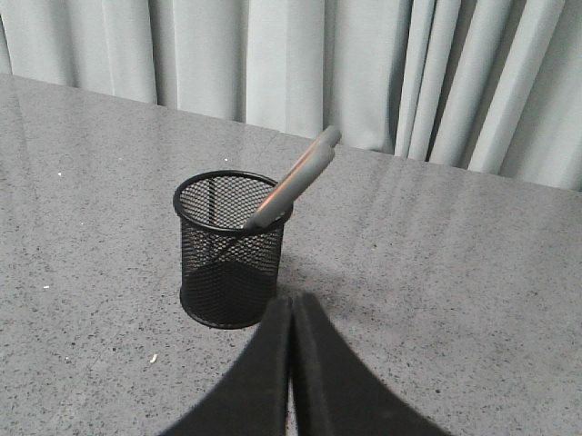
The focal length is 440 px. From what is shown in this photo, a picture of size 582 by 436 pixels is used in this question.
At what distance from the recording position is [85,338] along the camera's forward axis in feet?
1.077

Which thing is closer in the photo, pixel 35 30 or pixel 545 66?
pixel 545 66

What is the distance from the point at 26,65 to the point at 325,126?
52.3 centimetres

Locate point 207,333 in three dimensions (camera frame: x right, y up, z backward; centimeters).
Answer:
(-6.7, -9.7, -34.5)

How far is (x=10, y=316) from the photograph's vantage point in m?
0.336

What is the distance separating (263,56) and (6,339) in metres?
0.501

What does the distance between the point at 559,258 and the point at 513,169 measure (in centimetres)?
24.8

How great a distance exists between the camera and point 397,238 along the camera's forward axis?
1.607ft

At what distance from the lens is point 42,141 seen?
0.588 meters

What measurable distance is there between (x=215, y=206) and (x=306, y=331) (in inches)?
11.52

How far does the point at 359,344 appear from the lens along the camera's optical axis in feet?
1.159

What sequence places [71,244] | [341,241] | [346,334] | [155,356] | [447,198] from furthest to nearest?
[447,198], [341,241], [71,244], [346,334], [155,356]

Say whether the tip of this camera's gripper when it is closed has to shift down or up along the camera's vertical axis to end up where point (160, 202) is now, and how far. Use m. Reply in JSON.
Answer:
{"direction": "up", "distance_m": 0.039}

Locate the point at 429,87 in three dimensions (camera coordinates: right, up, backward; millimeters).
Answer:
(197, 176, -652)

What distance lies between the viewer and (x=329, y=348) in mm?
85

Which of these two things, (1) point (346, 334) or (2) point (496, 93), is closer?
(1) point (346, 334)

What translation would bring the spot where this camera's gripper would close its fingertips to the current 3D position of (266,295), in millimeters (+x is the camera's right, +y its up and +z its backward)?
(-23, -39, -244)

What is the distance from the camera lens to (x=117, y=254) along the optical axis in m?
0.412

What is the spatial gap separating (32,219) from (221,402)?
448 mm

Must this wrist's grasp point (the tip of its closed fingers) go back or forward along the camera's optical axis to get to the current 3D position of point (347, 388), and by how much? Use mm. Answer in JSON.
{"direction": "back", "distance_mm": 45}

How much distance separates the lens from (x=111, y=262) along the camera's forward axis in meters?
0.402

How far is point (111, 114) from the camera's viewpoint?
2.249 feet

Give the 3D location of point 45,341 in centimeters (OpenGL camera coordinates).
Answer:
(-17.9, -9.5, -32.2)

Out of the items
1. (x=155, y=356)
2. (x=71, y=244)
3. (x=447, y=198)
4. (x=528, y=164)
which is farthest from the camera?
(x=528, y=164)

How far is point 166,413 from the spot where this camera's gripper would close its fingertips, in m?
0.212

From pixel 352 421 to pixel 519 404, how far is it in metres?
0.321
